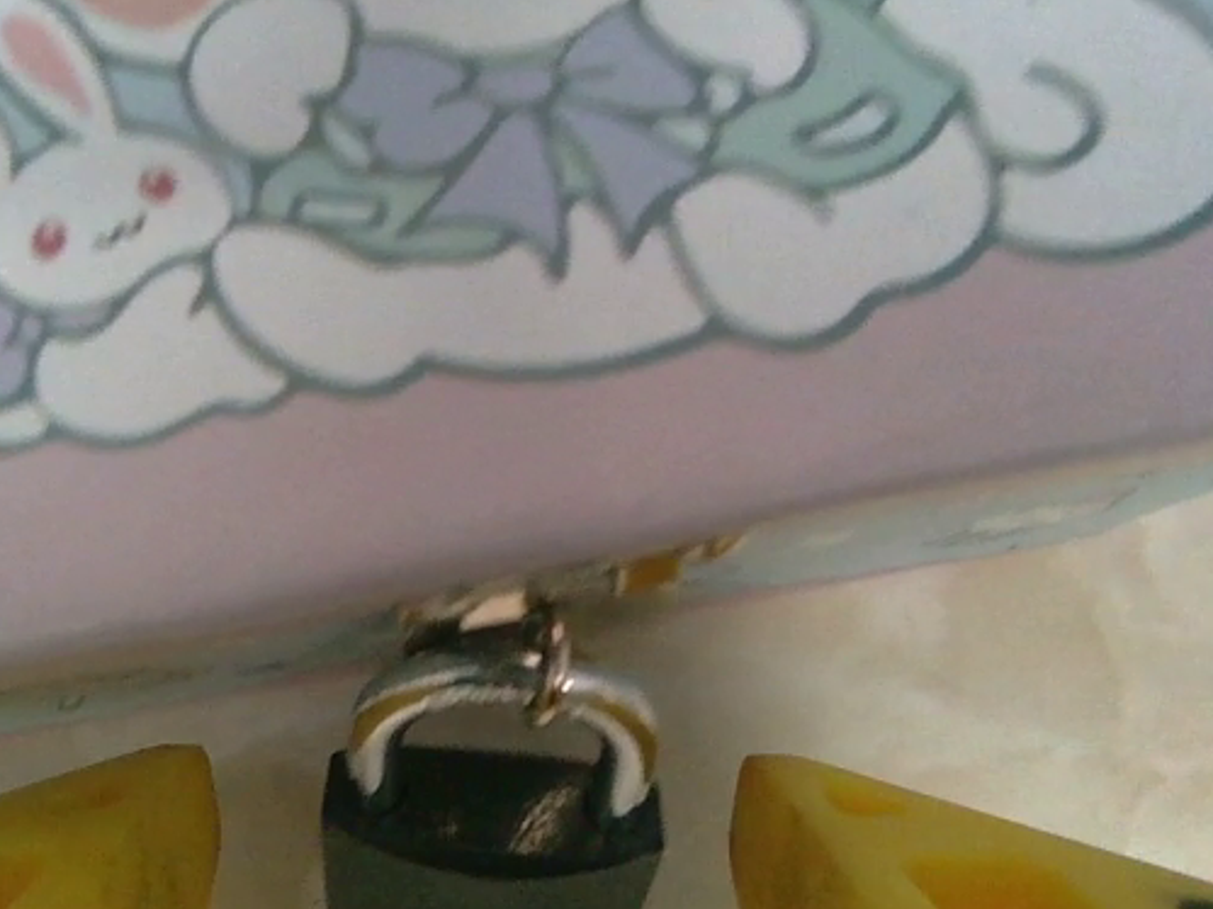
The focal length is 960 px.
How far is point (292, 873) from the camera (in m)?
0.112
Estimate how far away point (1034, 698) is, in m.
0.116
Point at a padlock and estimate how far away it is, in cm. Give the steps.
Pixel: (487, 868)
Opposite edges: (322, 820), (659, 820)
Size in the image = 659 - 322 = 337 px
Actual size ≈ 3.1 cm
Distance = focal length · actual size / size in the image = 960 · 3.1 / 337 = 8.8 cm
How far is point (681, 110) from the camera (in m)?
0.055
